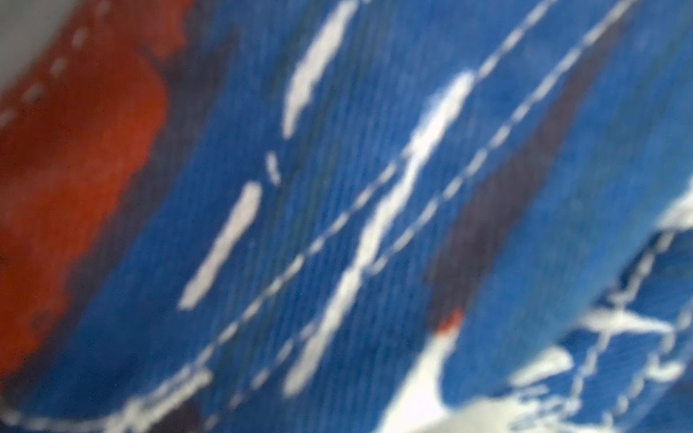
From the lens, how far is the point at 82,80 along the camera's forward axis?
0.055m

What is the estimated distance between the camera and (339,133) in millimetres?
56

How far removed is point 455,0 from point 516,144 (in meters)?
0.021

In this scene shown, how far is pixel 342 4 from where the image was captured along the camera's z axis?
5.4 centimetres

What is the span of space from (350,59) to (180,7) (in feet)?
0.087

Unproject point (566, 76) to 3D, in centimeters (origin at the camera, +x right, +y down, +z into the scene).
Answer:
(3.1, -1.9, 5.7)

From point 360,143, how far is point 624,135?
38 millimetres

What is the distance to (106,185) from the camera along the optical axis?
57mm

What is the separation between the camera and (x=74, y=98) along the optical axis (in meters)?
0.056

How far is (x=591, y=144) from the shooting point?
5.8cm

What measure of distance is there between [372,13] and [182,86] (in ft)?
0.097

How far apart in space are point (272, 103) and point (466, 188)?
0.030m

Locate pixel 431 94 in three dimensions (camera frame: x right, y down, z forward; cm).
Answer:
(1.2, -1.6, 5.6)

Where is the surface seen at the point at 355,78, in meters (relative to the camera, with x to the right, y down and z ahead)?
(0.001, -0.019, 0.055)

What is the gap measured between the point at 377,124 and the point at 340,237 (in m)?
0.017

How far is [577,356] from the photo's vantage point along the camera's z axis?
7.0 cm

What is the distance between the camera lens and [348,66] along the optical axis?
0.055m

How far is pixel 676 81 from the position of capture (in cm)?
5.9
